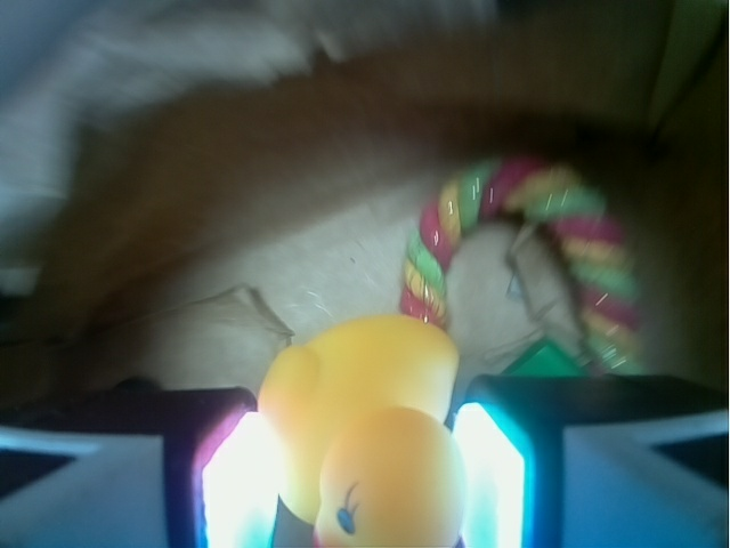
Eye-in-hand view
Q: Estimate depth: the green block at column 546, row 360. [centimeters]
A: 12.4 cm
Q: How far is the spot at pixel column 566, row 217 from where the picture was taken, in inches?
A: 4.6 in
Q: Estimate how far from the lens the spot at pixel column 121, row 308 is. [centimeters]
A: 16.1 cm
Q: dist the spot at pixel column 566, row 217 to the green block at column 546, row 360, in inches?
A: 1.9 in
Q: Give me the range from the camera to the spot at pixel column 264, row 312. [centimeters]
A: 15.7 cm
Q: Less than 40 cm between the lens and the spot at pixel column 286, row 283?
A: yes
